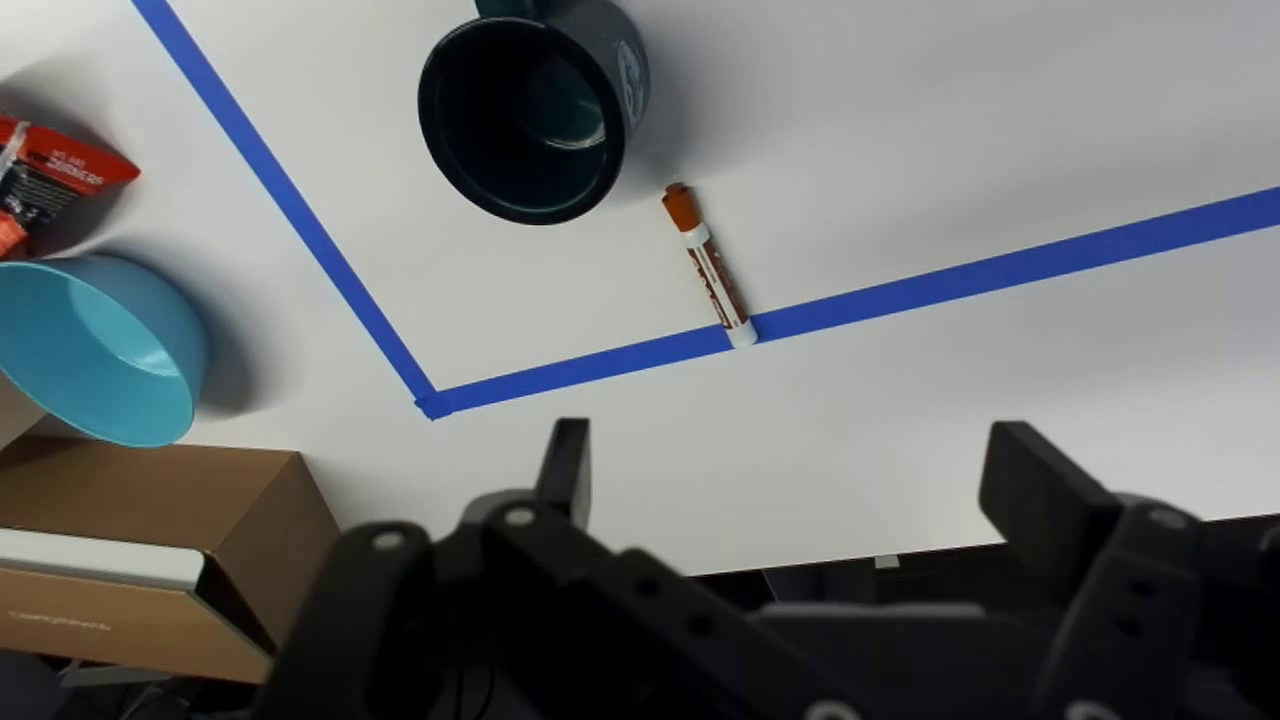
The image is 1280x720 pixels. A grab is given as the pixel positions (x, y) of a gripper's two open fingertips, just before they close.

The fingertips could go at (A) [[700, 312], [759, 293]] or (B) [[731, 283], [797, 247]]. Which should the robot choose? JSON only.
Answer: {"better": "A", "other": "finger_hits_object"}

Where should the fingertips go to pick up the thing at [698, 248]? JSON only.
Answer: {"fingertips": [[688, 276], [740, 261]]}

